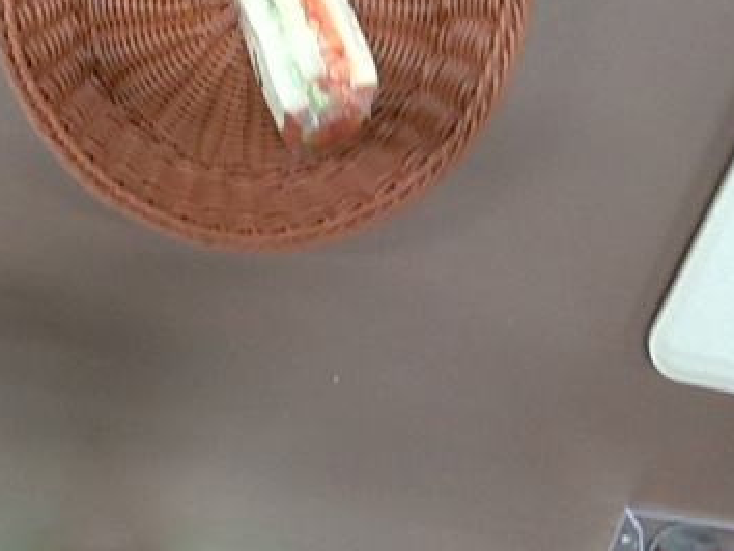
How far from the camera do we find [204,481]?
0.634 metres

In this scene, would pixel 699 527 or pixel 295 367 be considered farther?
pixel 699 527

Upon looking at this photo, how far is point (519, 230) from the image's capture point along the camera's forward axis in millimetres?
562

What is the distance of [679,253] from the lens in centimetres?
57.7

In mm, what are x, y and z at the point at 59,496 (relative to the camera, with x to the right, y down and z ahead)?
(-255, 183, 632)

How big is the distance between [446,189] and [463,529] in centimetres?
29.4

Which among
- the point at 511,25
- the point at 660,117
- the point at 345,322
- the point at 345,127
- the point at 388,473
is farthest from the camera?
the point at 388,473

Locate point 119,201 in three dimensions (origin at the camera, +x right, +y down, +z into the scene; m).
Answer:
(-0.150, -0.045, 0.477)

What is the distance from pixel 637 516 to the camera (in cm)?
66.8

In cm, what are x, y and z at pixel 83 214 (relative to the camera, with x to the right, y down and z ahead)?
(-19.4, -4.2, 53.6)

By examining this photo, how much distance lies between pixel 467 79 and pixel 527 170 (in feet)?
0.306

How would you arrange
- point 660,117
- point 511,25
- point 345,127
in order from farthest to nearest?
1. point 660,117
2. point 511,25
3. point 345,127

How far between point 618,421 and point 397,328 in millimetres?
189

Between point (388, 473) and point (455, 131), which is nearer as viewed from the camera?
point (455, 131)

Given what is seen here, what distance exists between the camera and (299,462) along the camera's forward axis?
63.1cm

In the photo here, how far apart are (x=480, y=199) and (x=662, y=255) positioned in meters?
0.133

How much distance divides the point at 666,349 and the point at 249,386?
0.990 feet

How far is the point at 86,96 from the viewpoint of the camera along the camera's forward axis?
1.588 feet

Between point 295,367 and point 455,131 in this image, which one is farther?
point 295,367

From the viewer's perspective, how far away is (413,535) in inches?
26.25

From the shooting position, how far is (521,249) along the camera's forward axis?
0.568 m

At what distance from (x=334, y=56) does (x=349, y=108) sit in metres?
0.025

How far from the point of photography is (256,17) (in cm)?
40.9
